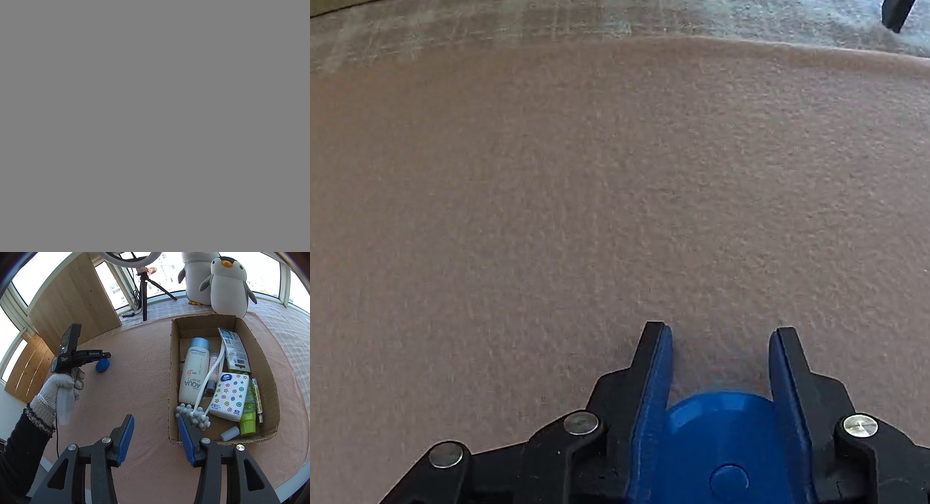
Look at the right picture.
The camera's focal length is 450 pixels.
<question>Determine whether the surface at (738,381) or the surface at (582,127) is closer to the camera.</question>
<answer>surface at (738,381)</answer>
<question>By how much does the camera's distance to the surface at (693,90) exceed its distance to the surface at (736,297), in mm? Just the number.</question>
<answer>29</answer>
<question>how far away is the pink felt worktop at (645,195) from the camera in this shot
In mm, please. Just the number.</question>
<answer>147</answer>
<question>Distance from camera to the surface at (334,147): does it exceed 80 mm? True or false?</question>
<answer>true</answer>
